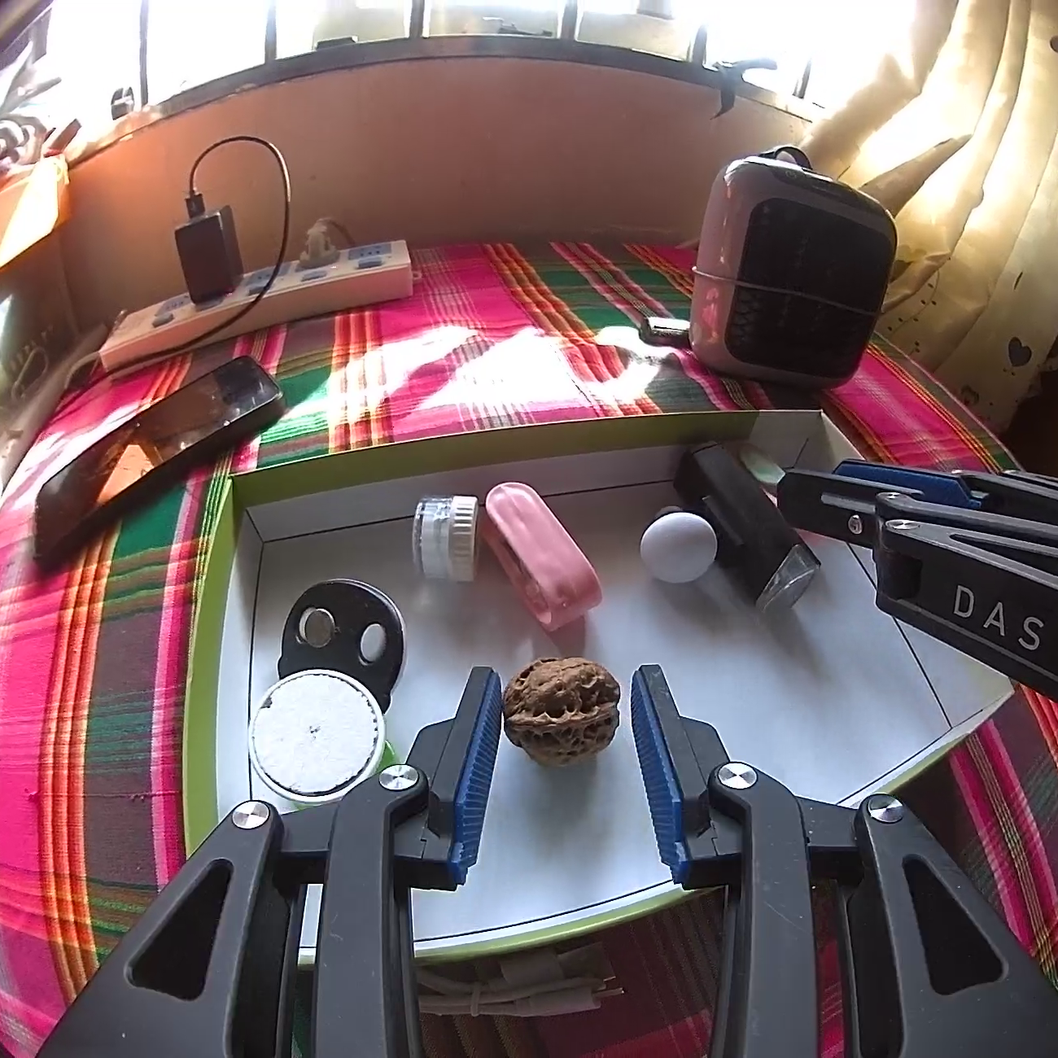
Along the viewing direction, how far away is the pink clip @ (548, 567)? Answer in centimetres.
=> 14.7
